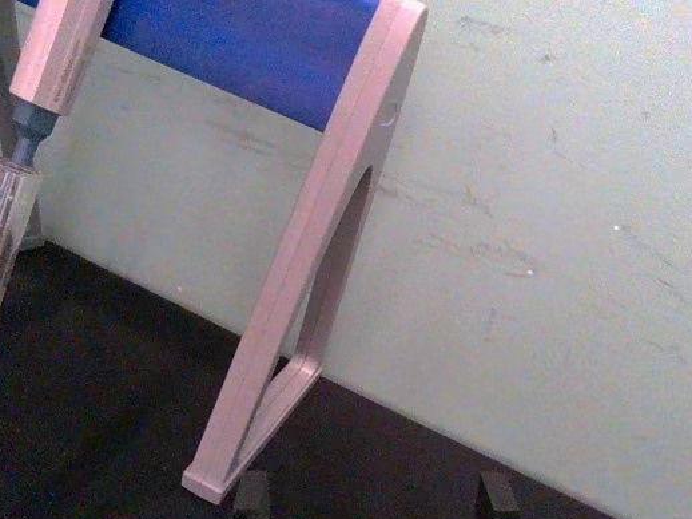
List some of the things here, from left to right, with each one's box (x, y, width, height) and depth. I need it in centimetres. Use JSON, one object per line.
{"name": "blue panel", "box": [103, 0, 276, 131], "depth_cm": 25.7}
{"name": "pink plastic stand", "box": [182, 0, 244, 503], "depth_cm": 26.2}

